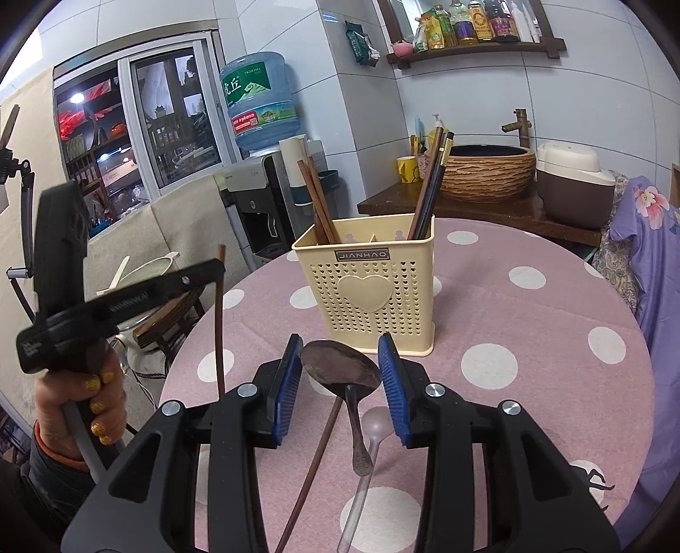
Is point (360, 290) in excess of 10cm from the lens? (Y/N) Y
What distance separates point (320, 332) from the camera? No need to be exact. Maybe 15in.
